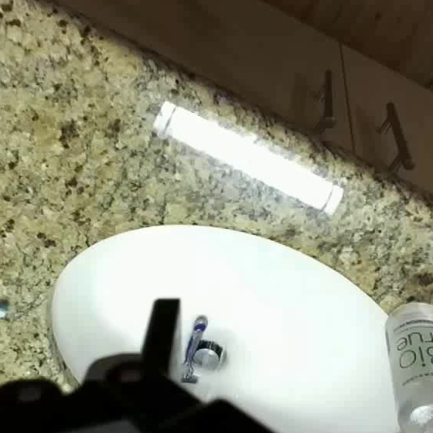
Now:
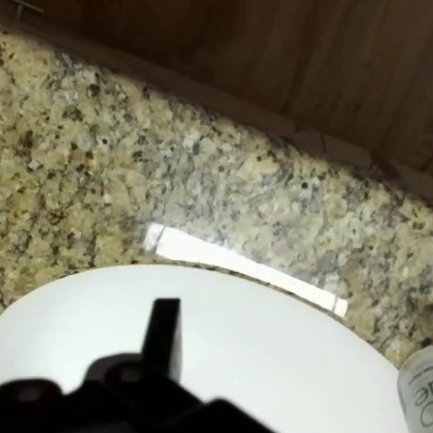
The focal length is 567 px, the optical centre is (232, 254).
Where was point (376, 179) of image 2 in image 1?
[390, 182]
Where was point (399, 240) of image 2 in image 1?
[401, 228]
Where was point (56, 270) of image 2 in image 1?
[132, 224]
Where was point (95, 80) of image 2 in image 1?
[175, 86]
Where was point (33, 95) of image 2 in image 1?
[123, 92]
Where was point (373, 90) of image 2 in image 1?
[396, 0]
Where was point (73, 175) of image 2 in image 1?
[151, 156]
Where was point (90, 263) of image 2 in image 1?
[160, 221]
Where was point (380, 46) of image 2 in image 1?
out of view
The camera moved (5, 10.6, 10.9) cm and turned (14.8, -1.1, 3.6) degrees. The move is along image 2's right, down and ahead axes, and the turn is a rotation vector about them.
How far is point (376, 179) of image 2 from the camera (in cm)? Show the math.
Match in image 1: (390, 182)
Lens distortion: small
Without the rotation = (390, 182) rotated by (-14.8, 1.1, -3.6) degrees = (401, 319)
Parallax in y = 319 - 179 = 140 px
Pixels from centre = 319 - 254 = 65 px
Depth = (focal length * move down - pixels from centre * move ahead) / parallax = (567 * 10.6 - 65 * 10.9) / 140 = (6010.2 - 708.5) / 140 = 5301.7 / 140 = 37.9 cm
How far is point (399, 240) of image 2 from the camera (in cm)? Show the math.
Match in image 1: (401, 228)
Lens distortion: small
Without the rotation = (401, 228) rotated by (-14.8, 1.1, -3.6) degrees = (419, 365)
Parallax in y = 365 - 240 = 125 px
Pixels from centre = 365 - 254 = 111 px
Depth = (focal length * move down - pixels from centre * move ahead) / parallax = (567 * 10.6 - 111 * 10.9) / 125 = (6010.2 - 1209.9) / 125 = 4800.3 / 125 = 38.4 cm
